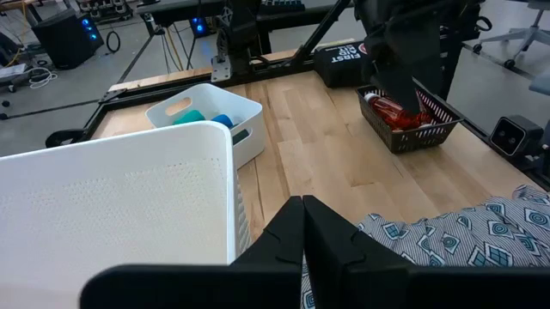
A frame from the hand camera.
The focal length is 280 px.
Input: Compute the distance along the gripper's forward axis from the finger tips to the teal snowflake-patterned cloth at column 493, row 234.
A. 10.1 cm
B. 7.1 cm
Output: A.
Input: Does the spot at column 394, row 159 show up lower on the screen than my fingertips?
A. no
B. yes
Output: A.
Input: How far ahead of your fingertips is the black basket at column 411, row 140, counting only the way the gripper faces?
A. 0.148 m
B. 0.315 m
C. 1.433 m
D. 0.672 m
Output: B.
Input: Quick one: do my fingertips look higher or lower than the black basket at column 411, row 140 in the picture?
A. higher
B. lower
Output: B.
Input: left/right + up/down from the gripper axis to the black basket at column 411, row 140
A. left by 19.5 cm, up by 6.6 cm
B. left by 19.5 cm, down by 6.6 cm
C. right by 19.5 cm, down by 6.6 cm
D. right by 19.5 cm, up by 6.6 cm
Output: C.
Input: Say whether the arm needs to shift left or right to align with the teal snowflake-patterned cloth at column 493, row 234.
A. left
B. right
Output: B.
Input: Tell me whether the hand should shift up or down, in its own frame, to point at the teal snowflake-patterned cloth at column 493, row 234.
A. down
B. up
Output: A.
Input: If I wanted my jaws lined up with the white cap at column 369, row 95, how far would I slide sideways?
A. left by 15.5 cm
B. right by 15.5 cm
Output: B.
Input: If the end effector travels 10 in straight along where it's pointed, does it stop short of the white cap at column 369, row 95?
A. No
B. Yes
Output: B.
